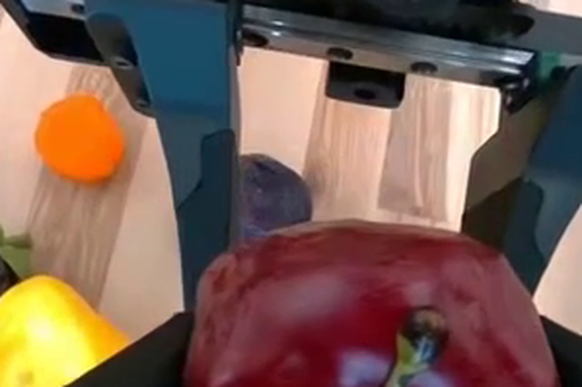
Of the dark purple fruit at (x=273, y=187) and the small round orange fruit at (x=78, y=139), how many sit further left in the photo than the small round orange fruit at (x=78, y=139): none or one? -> none
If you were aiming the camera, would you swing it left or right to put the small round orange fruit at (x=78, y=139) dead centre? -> left
